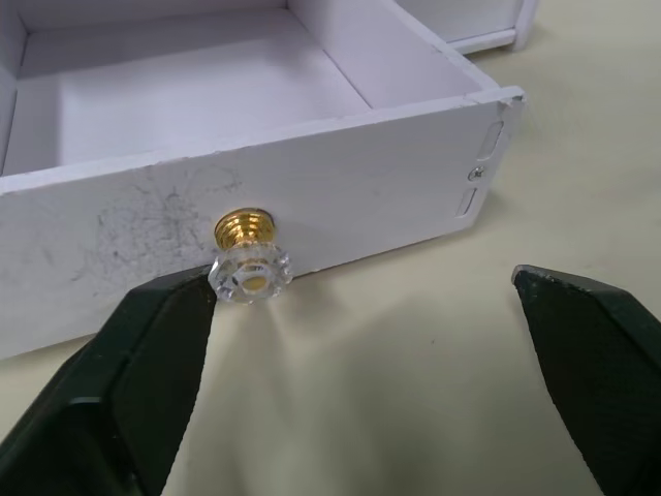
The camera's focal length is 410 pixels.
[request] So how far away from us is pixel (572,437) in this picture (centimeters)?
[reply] 7.4 cm
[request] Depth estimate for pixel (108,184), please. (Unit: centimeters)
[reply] 8.0 cm
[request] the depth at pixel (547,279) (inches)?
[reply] 3.4 in
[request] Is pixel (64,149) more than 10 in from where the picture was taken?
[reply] no
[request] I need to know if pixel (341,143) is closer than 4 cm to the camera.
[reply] no
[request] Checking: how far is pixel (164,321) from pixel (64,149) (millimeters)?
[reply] 109 mm
